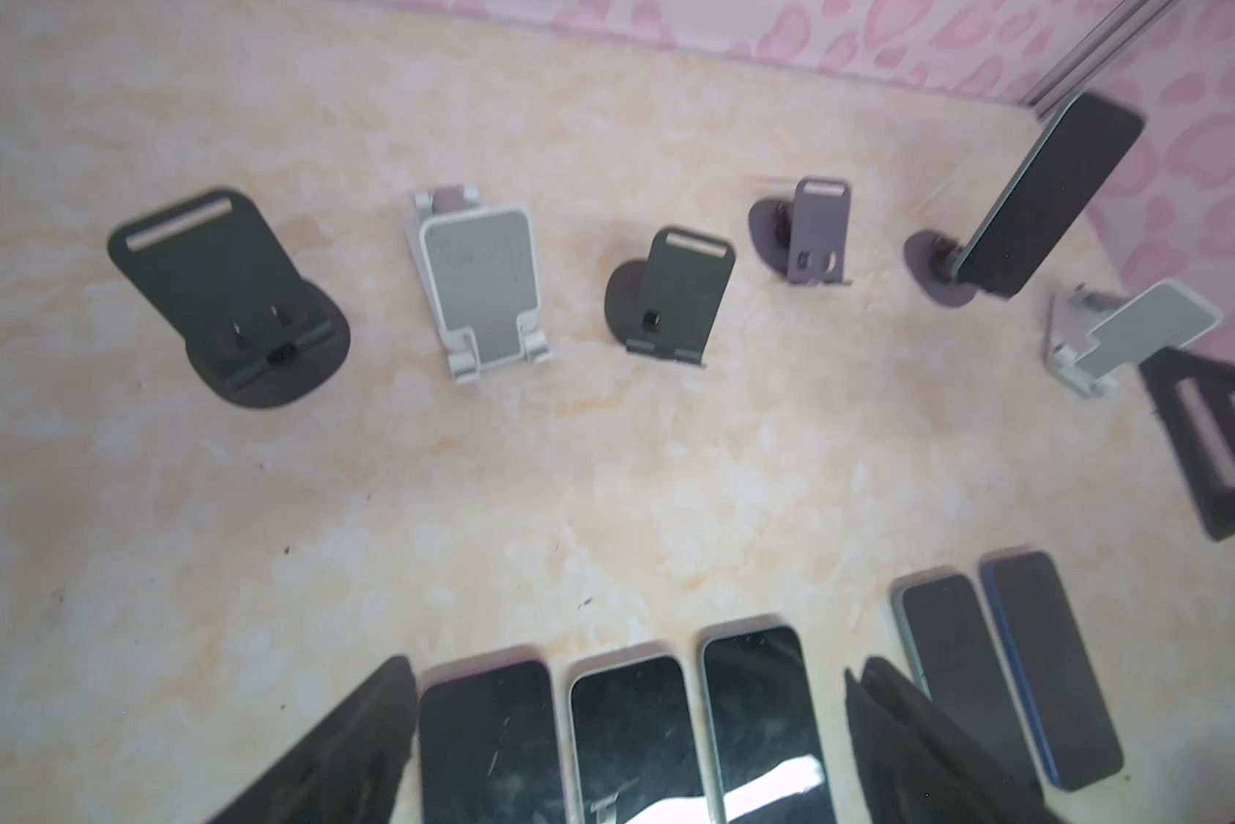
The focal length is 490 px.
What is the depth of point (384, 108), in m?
0.385
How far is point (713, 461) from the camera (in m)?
0.360
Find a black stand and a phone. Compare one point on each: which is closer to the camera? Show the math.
Black stand: at (266, 336), depth ≈ 26.3 cm
Phone: at (1058, 687), depth ≈ 36.5 cm
Depths: 26.3 < 36.5
Closer to the camera: black stand
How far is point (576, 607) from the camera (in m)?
0.304
